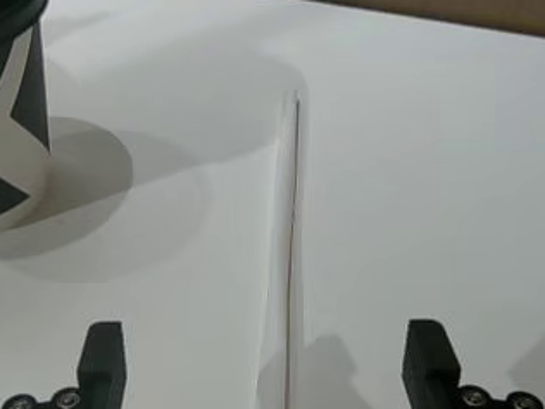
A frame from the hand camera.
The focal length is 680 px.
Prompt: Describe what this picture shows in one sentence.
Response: Two gripper fingers are over a white surface with a long, thin white item lying between them, and part of a patterned container is visible at the left edge.

Prompt: Distance of the point at <507, 352> from the lens in inches? No need to be exact. Just the number.
Response: 10

Prompt: What distance separates the point @ <292, 235> from the camera in inches? No need to be exact. Just the number.
Response: 11

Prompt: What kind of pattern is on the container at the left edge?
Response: It has an angular pattern of dark and light shapes.

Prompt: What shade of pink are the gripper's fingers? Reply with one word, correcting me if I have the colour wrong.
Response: Black

